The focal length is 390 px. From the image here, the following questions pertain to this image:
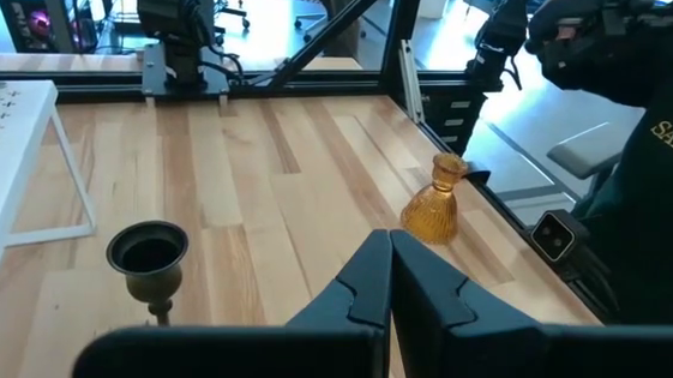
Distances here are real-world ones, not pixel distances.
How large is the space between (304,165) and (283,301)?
226 mm

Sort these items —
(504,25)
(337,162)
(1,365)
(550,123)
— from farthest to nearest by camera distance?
(550,123), (504,25), (337,162), (1,365)

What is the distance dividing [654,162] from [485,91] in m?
0.48

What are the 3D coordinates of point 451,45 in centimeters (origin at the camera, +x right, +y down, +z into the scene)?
(105.5, -131.6, 347.3)

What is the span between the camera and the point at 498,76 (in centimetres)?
84.1

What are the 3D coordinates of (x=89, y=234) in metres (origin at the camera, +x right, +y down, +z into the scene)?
(-0.250, 0.046, 0.403)

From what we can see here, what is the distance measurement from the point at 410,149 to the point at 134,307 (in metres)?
0.44

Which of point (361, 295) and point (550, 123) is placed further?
point (550, 123)

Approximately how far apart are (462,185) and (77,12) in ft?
8.12

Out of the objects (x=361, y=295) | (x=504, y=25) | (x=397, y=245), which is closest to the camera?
(x=361, y=295)

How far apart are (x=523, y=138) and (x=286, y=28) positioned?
228.6 cm

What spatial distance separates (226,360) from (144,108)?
0.66 m

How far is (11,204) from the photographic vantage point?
21.6cm

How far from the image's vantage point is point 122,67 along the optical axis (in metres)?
0.70

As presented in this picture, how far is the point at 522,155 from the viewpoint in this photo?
239.3 centimetres

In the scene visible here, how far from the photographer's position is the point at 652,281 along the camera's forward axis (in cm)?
40.2

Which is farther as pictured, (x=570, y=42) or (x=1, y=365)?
(x=570, y=42)

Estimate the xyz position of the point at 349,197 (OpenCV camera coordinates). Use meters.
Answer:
(0.018, 0.011, 0.504)

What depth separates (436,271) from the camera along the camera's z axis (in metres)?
0.08

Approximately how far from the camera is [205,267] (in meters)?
0.39

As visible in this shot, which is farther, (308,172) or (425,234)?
(308,172)

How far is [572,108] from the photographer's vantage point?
3121 mm

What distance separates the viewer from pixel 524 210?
1.95 metres
